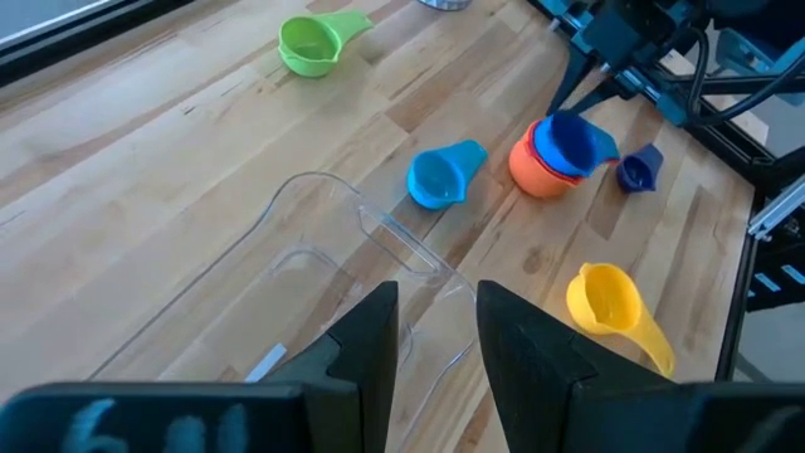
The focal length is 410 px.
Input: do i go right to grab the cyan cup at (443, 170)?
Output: yes
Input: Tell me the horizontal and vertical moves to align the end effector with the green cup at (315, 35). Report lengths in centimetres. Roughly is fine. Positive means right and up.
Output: -11, +11
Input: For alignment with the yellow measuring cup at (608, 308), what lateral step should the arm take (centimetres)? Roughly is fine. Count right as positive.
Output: +21
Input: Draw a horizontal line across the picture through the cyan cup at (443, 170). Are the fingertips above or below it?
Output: below
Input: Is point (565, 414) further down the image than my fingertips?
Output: yes
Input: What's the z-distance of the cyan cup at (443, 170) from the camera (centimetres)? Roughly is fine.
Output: 44
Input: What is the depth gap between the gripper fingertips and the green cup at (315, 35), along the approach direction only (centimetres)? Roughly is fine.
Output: 41
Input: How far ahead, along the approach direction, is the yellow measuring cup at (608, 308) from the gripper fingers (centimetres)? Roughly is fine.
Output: 28
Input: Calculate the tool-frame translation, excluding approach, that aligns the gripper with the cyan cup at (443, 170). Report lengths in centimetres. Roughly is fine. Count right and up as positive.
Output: +3, -3
